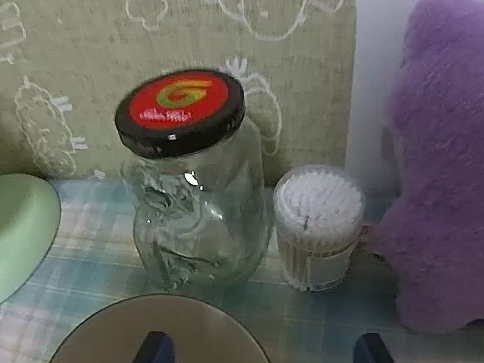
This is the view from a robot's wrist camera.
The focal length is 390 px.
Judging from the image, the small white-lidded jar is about nine centimetres long.
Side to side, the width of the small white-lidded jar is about five centimetres.
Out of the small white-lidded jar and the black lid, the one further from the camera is the small white-lidded jar.
